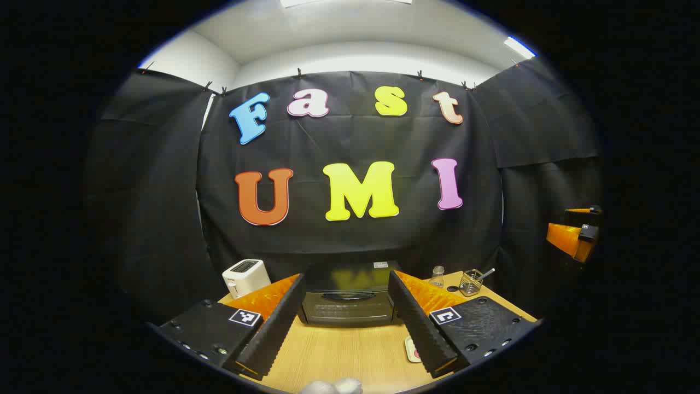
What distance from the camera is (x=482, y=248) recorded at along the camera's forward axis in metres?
0.73

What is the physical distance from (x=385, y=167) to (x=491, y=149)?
28.50 inches

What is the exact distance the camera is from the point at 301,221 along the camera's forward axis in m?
0.73

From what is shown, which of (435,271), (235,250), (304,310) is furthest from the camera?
(235,250)

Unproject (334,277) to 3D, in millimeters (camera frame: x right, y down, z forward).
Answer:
(-39, 255, 470)

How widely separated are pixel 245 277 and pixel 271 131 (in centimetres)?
74.9

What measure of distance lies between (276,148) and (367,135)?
44.0 centimetres

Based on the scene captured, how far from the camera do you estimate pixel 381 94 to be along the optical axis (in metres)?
0.78

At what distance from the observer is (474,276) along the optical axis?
470mm

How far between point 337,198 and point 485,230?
0.83 meters

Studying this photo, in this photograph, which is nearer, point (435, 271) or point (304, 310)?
point (304, 310)

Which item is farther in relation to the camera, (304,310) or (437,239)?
(437,239)

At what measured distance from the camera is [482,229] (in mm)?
737

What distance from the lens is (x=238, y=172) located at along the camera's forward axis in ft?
2.40

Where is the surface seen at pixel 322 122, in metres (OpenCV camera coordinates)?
(-0.124, -0.438, 0.767)

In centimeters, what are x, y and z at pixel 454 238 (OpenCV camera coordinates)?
(53.4, 21.0, 74.3)

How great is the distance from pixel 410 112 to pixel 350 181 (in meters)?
0.55

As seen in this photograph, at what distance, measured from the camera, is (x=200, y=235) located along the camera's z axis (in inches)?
24.52

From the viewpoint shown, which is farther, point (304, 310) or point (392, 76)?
point (392, 76)

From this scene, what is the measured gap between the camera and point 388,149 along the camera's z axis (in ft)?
2.56

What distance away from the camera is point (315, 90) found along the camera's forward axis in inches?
30.11

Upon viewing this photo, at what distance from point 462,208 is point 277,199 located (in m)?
0.90

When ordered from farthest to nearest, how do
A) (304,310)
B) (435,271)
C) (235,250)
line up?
(235,250), (435,271), (304,310)
